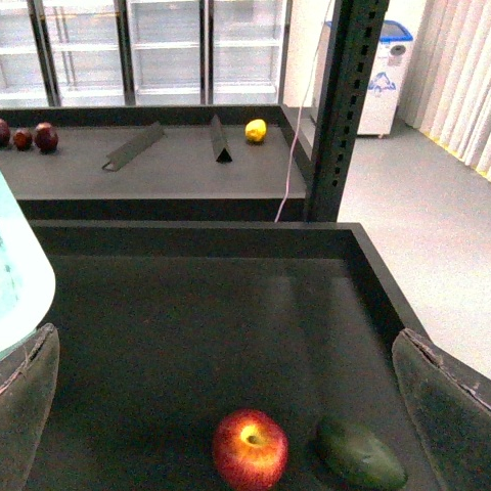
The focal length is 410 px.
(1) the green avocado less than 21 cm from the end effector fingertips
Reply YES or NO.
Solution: NO
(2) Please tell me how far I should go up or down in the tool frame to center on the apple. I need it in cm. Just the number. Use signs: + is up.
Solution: -32.4
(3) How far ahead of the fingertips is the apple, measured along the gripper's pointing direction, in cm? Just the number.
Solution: 18.7
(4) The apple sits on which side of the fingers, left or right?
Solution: right
